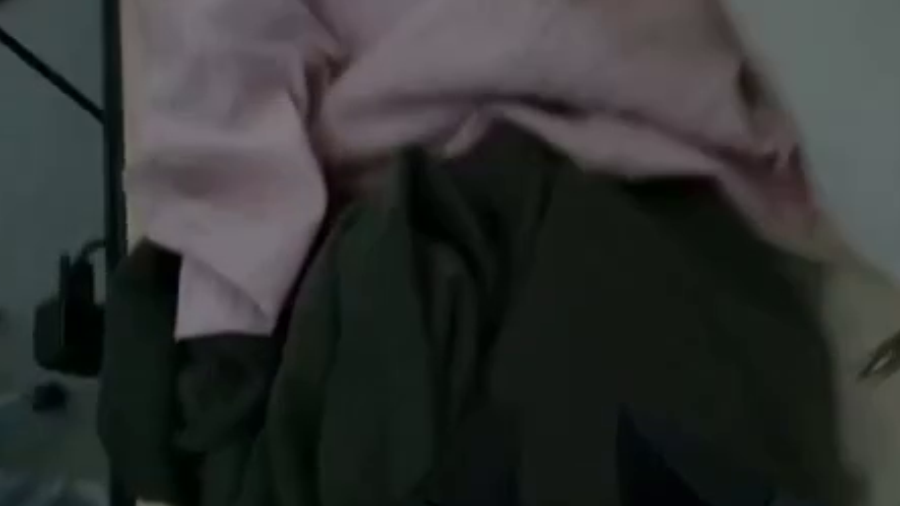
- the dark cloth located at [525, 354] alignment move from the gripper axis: 4 mm to the left; 52 mm down
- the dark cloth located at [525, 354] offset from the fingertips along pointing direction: 146 mm
